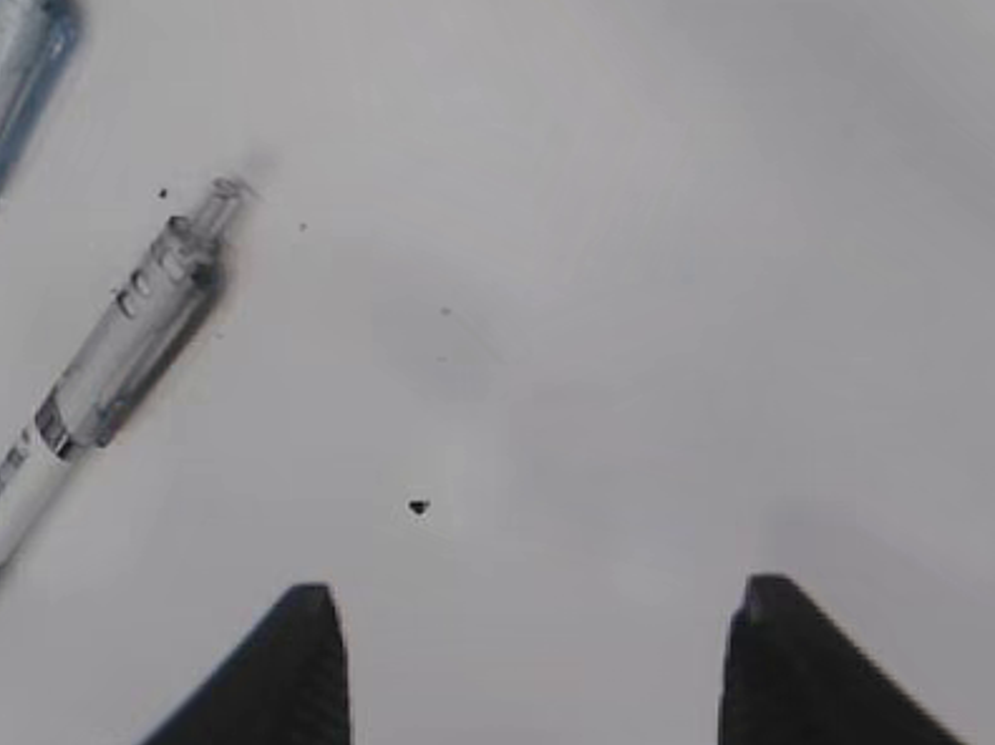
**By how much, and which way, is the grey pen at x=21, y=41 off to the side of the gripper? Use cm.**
left 9.1

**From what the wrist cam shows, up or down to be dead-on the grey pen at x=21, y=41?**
up

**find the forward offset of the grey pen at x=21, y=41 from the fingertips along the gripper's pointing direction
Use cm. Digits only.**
13.7

